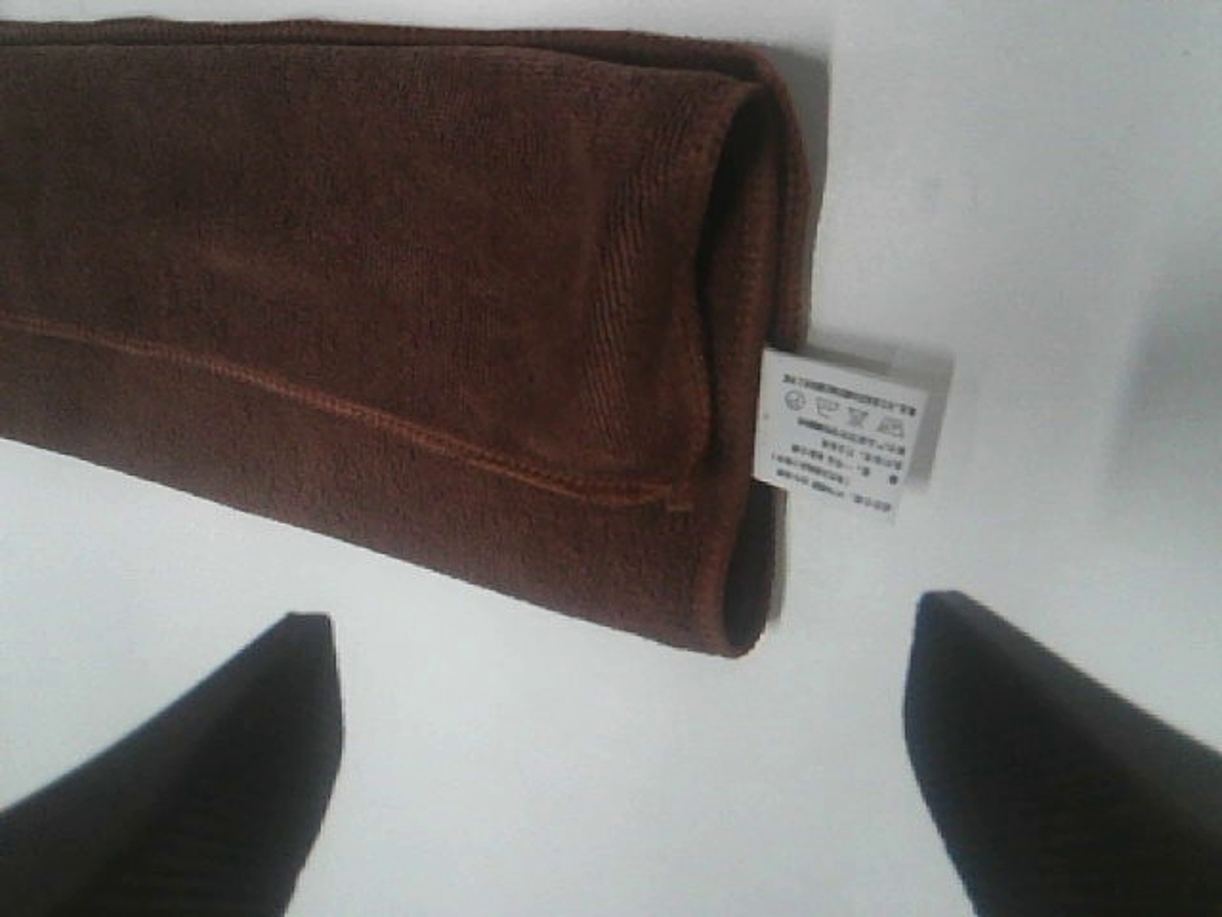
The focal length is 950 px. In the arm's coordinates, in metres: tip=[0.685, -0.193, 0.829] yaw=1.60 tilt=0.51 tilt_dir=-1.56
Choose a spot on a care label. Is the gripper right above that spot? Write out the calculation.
Care label: at (850, 419)
Spot straight below the gripper: (789, 475)
Gap right in the image ~ 0.010 m
Gap up in the image ~ 0.014 m
Image right, in the arm's axes = (cos(yaw), sin(yaw)) = (cos(1.60), sin(1.60)) = (-0.029, 1.000)
Image up, in the arm's axes = (-sin(yaw), cos(yaw)) = (-1.000, -0.029)
Move = gap right * image right + gap up * image up = 0.010 * (-0.029, 1.000) + 0.014 * (-1.000, -0.029) = (-0.014, 0.010) m
Goal = tip + move = (0.685, -0.193) + (-0.014, 0.010) = (0.671, -0.183) m
Distance to move = sqrt((-0.014)**2 + 0.010**2) = 0.017 m
Lined up (within 0.02 m)? 0.017 < 0.02, so yes
